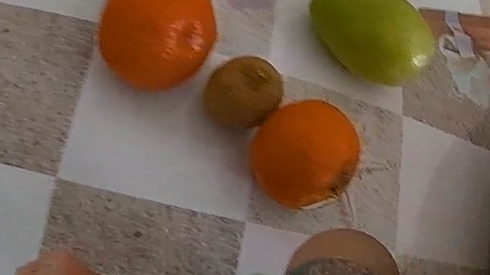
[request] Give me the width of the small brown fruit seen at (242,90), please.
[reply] about 1.1 inches
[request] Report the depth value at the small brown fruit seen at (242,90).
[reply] about 5.5 inches
